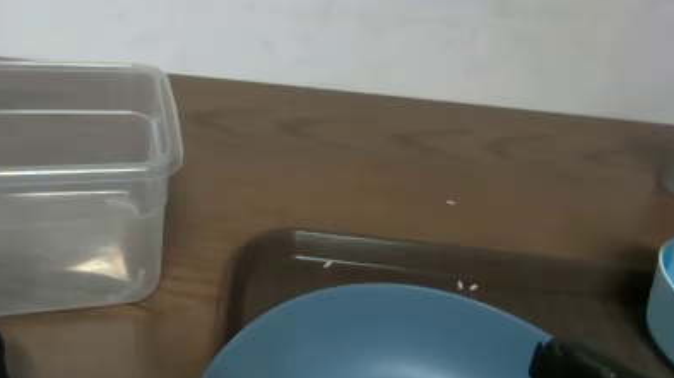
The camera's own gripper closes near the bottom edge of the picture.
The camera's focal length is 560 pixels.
<question>If the hand keeps moving straight where it points, how far until the fingertips are level with the blue bowl at pixel x=380, y=341 in millimetres? Return JSON.</question>
<answer>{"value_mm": 160}</answer>
<question>The blue bowl at pixel x=380, y=341, left of the hand or right of it? Return JSON.</question>
<answer>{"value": "right"}</answer>
